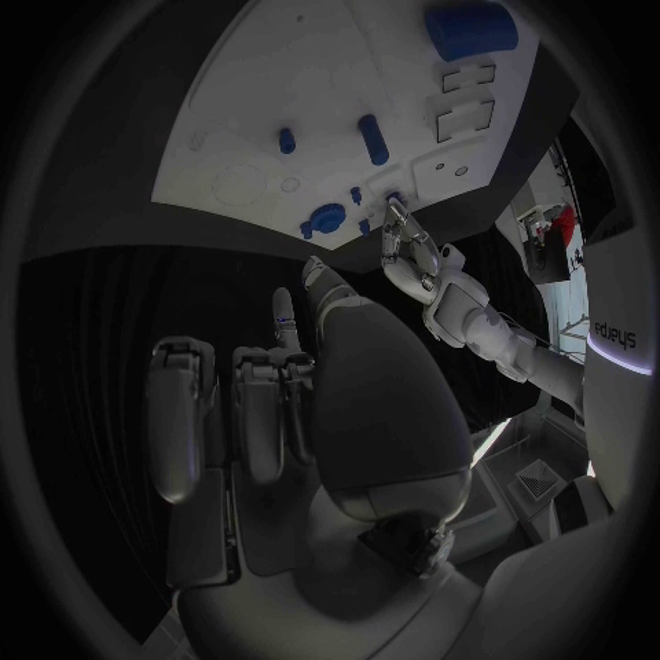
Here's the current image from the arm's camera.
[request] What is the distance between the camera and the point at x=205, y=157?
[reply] I'd say 12.0 centimeters.
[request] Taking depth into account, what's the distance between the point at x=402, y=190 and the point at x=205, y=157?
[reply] I'd say 27.4 centimeters.
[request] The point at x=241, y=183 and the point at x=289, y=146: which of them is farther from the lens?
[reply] The point at x=241, y=183 is the farther one.
